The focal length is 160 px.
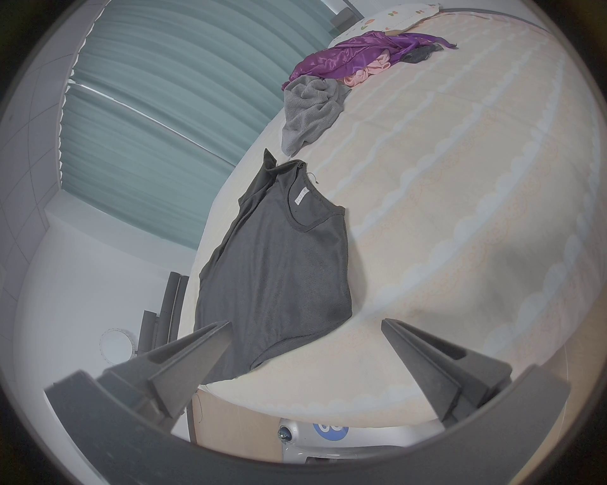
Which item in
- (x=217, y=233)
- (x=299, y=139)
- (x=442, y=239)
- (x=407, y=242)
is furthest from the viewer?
(x=217, y=233)

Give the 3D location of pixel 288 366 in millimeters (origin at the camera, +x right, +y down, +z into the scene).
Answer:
(-17, 148, 168)

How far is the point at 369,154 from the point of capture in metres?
0.20

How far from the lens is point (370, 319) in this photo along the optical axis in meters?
0.13

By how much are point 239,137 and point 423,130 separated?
1.62 metres

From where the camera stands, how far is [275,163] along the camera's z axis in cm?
37.7

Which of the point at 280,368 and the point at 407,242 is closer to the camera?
the point at 407,242

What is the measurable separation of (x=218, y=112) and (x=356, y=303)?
1.71 m

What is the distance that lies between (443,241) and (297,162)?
1.014ft

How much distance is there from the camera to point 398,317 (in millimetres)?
113

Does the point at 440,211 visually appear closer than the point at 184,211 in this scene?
Yes

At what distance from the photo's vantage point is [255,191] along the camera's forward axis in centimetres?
39.9

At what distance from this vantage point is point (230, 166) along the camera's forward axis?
1.51m

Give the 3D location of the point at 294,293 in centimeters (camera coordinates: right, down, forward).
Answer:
(-1.0, 6.2, 19.4)

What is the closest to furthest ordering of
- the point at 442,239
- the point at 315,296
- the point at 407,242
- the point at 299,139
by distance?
the point at 442,239, the point at 407,242, the point at 315,296, the point at 299,139

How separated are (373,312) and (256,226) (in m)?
0.30

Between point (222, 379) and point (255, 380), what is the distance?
0.428 ft

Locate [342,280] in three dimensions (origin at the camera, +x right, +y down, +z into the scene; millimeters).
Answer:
(36, 34, 143)

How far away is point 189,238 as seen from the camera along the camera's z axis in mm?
2166

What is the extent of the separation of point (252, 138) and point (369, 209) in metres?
1.59

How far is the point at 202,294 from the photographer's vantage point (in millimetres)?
515

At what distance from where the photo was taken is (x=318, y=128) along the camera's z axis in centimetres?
30.2

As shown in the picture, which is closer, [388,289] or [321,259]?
[388,289]
